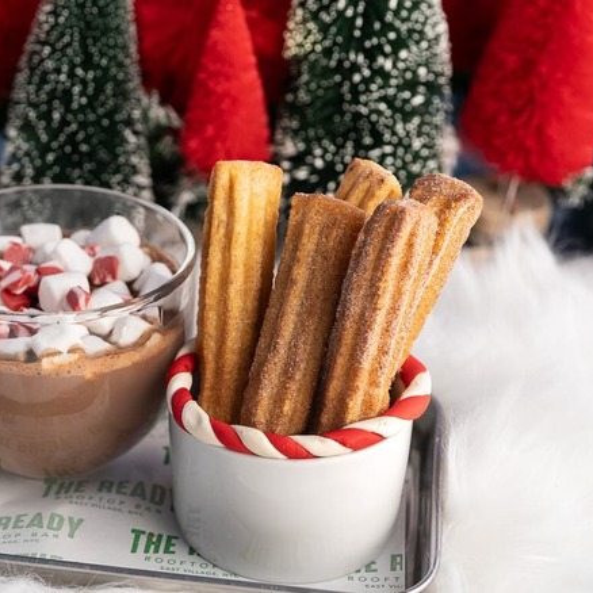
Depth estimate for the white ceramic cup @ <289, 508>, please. 58.6cm
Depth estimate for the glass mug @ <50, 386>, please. 60.5cm
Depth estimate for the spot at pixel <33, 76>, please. 79.7cm
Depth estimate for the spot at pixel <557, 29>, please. 76.9cm
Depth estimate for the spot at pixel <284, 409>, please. 58.7cm
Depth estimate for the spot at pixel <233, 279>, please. 59.8cm
